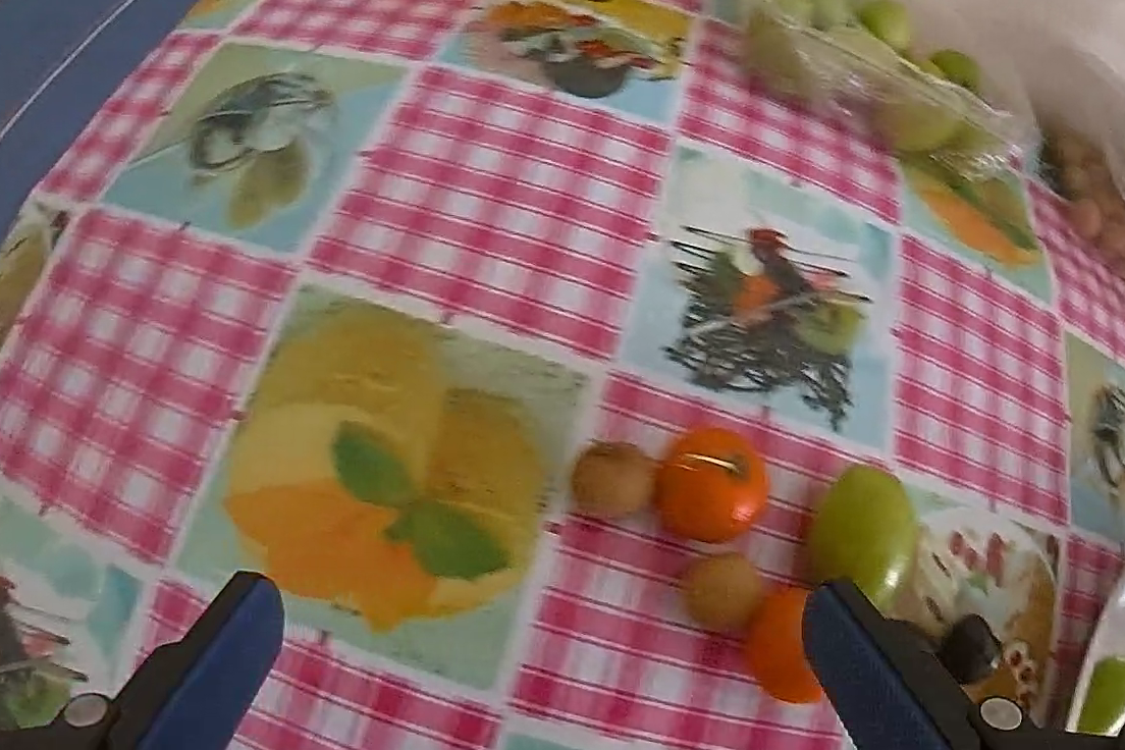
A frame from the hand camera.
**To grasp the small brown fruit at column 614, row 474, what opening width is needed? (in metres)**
0.025

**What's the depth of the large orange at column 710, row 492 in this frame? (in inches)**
7.2

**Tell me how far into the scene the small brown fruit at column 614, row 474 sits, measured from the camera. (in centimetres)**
18.8

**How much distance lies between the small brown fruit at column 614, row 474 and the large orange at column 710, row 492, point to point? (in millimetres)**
30

